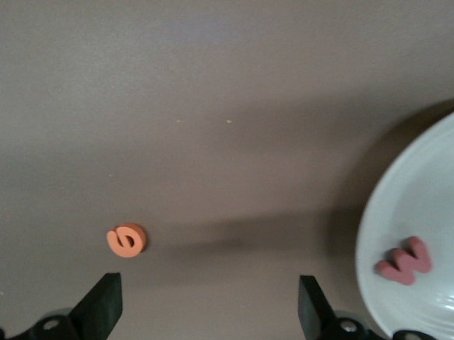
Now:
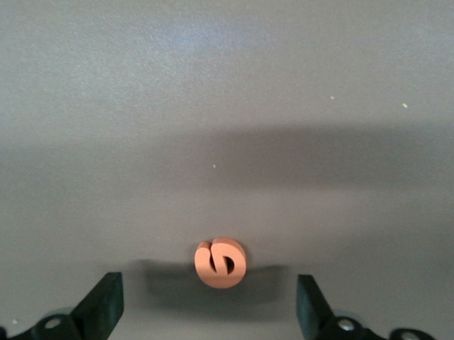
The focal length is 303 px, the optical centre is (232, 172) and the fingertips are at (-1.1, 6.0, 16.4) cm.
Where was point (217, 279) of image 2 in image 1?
[125, 251]
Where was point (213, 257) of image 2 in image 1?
[119, 236]
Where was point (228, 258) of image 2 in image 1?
[129, 237]
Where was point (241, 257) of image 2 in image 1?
[138, 235]
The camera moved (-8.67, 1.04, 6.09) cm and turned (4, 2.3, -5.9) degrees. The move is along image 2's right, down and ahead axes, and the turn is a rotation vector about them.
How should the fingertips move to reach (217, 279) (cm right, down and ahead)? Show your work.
In image 1: (125, 251)
Lens distortion: small
Corrected for the turn = (125, 251) rotated by (-4, -2.3, 5.9) degrees = (100, 263)
Shift in x = 100 - 217 = -117 px
Pixels from centre = 100 - 232 = -132 px
Depth = (focal length × move right - pixels from centre × move ahead) / shift = (303 × (-8.67) - (-132) × 6.09) / (-117) = (-2627.01 - (-803.88)) / (-117) = -1823.13 / (-117) = 15.6 cm
Right of the camera = (x - centre x) × depth / focal length = (217 - 232) × 15.6 / 303 = -0.8 cm
Down from the camera = (y - centre y) × depth / focal length = (279 - 172) × 15.6 / 303 = 5.5 cm
From the fingertips = (right, down, depth) - fingertips = (-0.8, 5.5, 15.6) - (-1.1, 6.0, 16.4) = (0.3, -0.5, -0.8) cm
Between the fingers? yes
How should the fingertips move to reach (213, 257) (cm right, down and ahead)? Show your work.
In image 1: (119, 236)
Lens distortion: small
Corrected for the turn = (119, 236) rotated by (-4, -2.3, 5.9) degrees = (96, 247)
Shift in x = 96 - 213 = -117 px
Pixels from centre = 96 - 232 = -136 px
Depth = (focal length × move right - pixels from centre × move ahead) / shift = (303 × (-8.67) - (-136) × 6.09) / (-117) = (-2627.01 - (-828.24)) / (-117) = -1798.77 / (-117) = 15.4 cm
Right of the camera = (x - centre x) × depth / focal length = (213 - 232) × 15.4 / 303 = -1.0 cm
Down from the camera = (y - centre y) × depth / focal length = (257 - 172) × 15.4 / 303 = 4.3 cm
From the fingertips = (right, down, depth) - fingertips = (-1.0, 4.3, 15.4) - (-1.1, 6.0, 16.4) = (0.1, -1.7, -1.0) cm
Between the fingers? maybe
